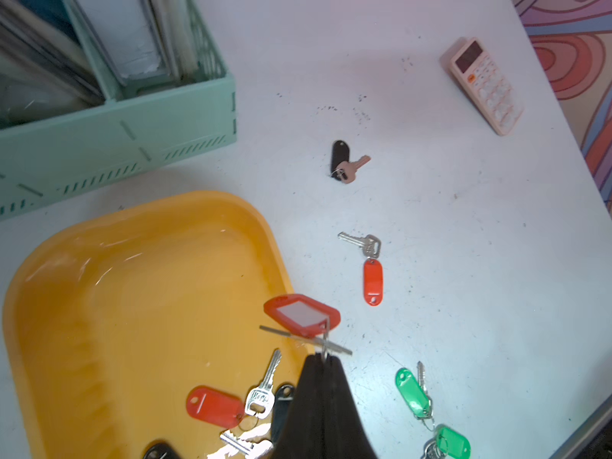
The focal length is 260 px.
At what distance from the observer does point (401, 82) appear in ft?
1.185

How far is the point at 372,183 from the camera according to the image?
0.316 metres

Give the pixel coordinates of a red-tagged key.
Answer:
[301, 316]

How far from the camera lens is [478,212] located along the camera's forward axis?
34.9 cm

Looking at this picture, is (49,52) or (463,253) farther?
(463,253)

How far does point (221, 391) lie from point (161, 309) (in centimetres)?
8.6

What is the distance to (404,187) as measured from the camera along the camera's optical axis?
32.6 centimetres

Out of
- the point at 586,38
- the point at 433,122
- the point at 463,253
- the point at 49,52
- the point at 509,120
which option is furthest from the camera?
the point at 586,38

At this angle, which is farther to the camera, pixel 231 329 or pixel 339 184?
pixel 339 184

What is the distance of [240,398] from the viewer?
23.5cm

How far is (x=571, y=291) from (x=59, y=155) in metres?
0.610

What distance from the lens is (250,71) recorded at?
0.305 metres

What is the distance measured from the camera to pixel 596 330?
0.362 metres

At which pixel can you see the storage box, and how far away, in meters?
(129, 303), 0.230 meters

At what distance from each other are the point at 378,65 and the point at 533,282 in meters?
0.364

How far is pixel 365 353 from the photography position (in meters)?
0.272

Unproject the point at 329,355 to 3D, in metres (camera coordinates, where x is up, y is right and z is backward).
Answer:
(-0.043, 0.009, -0.094)

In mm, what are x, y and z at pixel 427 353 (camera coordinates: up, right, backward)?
(-133, 140, -289)

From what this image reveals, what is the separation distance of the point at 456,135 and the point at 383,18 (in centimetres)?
19.9
